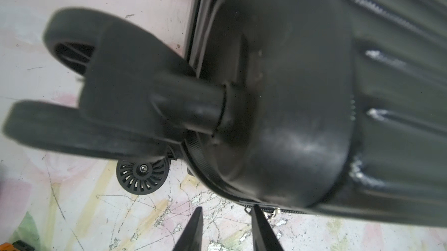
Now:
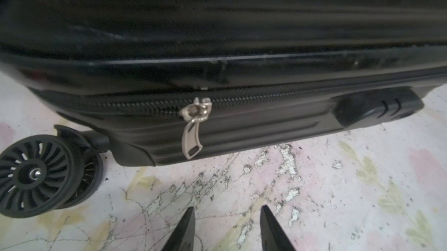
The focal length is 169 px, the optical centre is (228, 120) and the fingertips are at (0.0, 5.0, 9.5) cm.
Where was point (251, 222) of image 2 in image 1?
[251, 231]
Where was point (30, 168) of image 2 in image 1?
[141, 165]
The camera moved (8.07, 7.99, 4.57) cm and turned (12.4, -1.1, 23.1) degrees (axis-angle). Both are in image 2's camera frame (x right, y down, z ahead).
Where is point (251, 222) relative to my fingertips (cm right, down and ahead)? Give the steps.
In image 1: (251, 231)
Lens distortion: small, but non-square pixels can throw off triangulation
Depth: about 15.9 cm
Right of the camera: about 2.2 cm
Down from the camera: about 9.0 cm
From the fingertips = (right, down, depth) - fingertips = (2.2, 9.0, 15.9) - (0.0, 5.0, 9.5) = (2.2, 4.0, 6.4) cm
Would closing now pinch that exact spot? no
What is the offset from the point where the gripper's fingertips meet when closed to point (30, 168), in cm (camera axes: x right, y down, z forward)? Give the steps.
In image 1: (141, 165)
Lens distortion: small
With the camera's turn undone = (141, 165) rotated by (-12.4, 1.1, -23.1) degrees = (170, 240)
Shift in x = 170 - 30 = 140 px
Pixels from centre = 170 - 228 = -58 px
Depth = (focal length * move right - pixels from centre * move ahead) / shift = (169 * 8.07 - (-58) * 4.57) / 140 = (1363.83 - (-265.06)) / 140 = 1628.89 / 140 = 11.6 cm
Right of the camera: about -13.6 cm
Down from the camera: about 3.1 cm
From the fingertips = (right, down, depth) - fingertips = (-13.6, 3.1, 11.6) - (0.0, 5.0, 9.5) = (-13.6, -1.9, 2.1) cm
Would closing now pinch that exact spot? no
